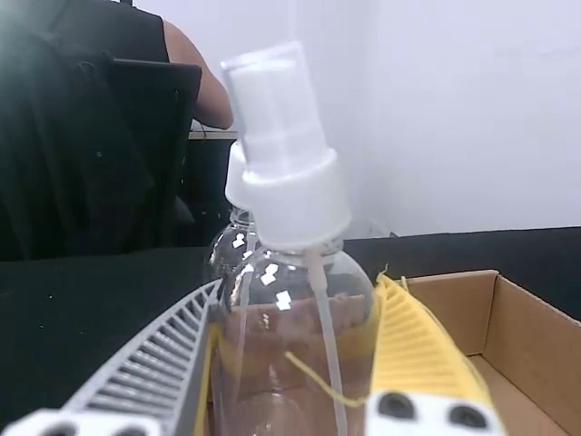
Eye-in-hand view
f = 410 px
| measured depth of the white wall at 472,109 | 0.97 m |
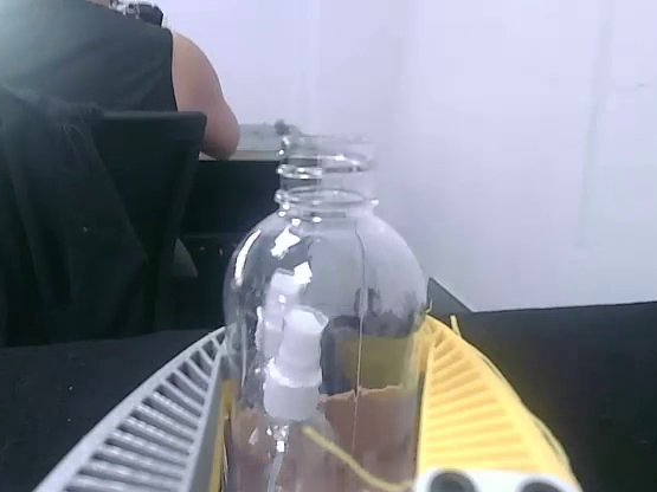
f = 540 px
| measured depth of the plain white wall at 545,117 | 1.02 m |
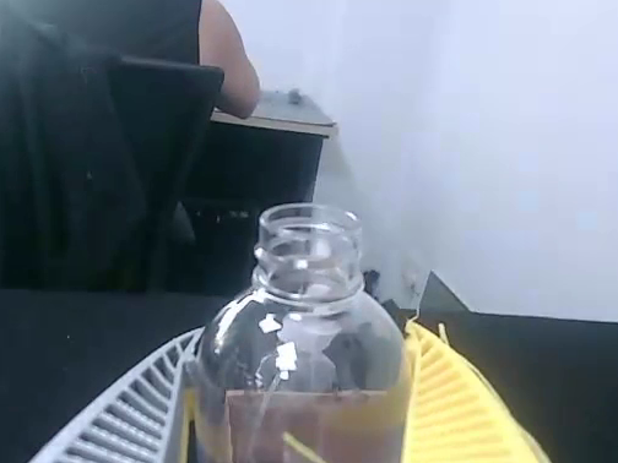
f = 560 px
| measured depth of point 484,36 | 1.32 m |
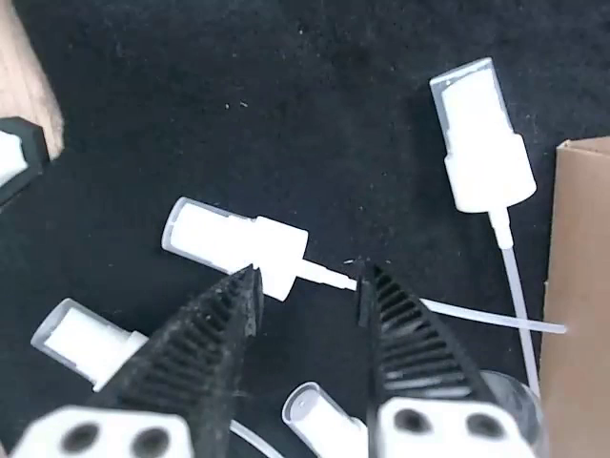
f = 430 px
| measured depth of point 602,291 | 0.13 m |
